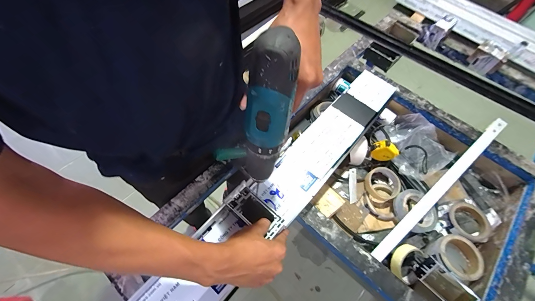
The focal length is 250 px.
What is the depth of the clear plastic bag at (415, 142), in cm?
71.8
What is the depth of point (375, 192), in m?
0.661
